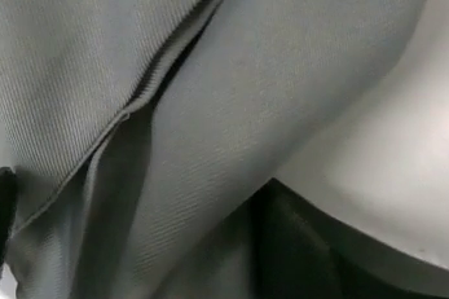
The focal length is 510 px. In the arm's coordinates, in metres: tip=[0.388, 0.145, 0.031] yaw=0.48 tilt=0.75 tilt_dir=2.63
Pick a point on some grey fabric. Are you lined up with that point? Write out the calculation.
Grey fabric: at (120, 3)
Going straight down, the gripper lands at: (131, 180)
Error right in the image ≈ 0.006 m (measured in the arm's xy plane; from this camera angle, the point appears left of the landing spot)
Error up in the image ≈ 0.051 m
Image right, in the arm's axes = (cos(yaw), sin(yaw)) = (cos(0.48), sin(0.48)) = (0.887, 0.462)
Image up, in the arm's axes = (-sin(yaw), cos(yaw)) = (-0.462, 0.887)
Move = error right * image right + error up * image up = 0.006 * (0.887, 0.462) + 0.051 * (-0.462, 0.887) = (-0.018, 0.048) m
Target = tip + move = (0.388, 0.145) + (-0.018, 0.048) = (0.370, 0.193) m
Distance to move = sqrt((-0.018)^2 + 0.048^2) = 0.051 m
Lined up (within 0.02 m)? 0.051 >= 0.02, so no
